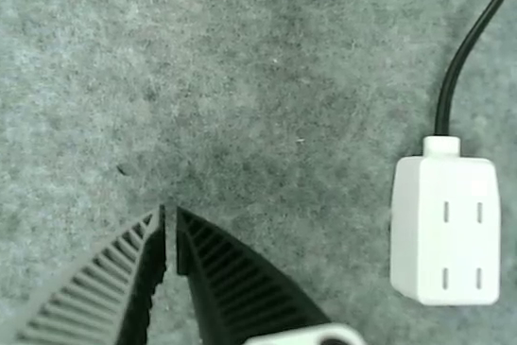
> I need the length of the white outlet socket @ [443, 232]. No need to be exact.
6 centimeters
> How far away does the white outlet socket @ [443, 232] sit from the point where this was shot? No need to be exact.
14 centimeters
